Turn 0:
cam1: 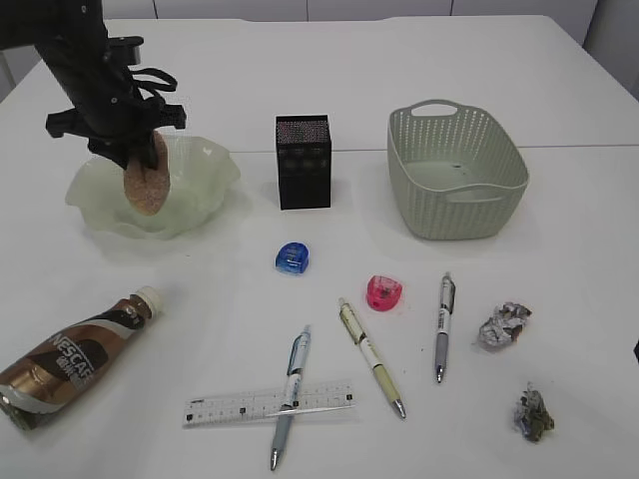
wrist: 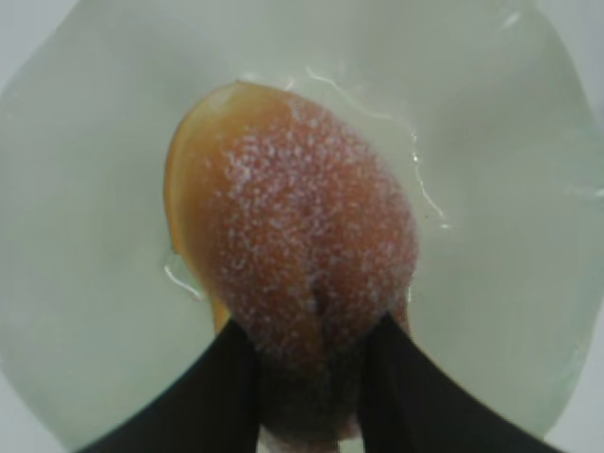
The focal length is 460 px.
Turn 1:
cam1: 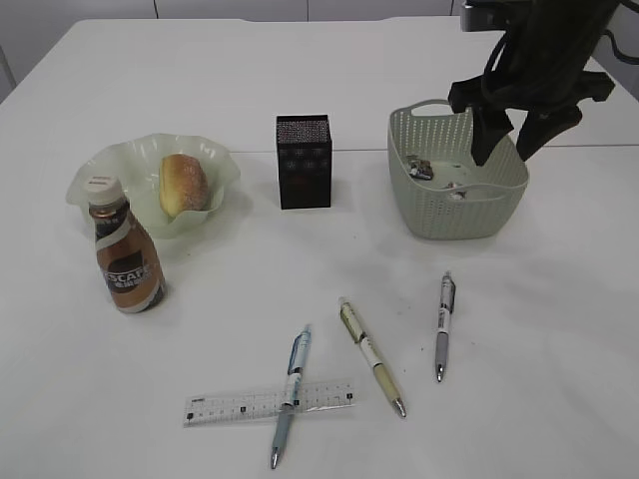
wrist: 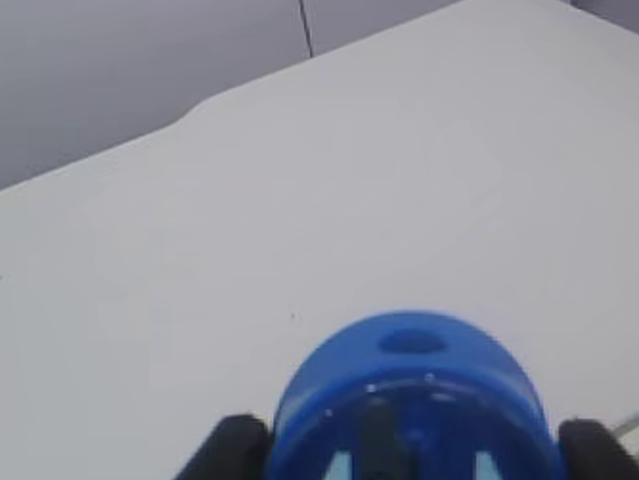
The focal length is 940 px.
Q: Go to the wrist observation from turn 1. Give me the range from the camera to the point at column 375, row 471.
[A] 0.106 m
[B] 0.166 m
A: A
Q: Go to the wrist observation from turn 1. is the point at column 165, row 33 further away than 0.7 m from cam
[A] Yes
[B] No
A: A
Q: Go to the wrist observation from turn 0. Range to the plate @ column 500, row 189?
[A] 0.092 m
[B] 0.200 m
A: B
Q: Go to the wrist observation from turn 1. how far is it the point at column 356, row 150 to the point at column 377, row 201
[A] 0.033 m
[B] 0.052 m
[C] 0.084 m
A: C
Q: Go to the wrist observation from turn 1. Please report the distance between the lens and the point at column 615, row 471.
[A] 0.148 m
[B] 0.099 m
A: B
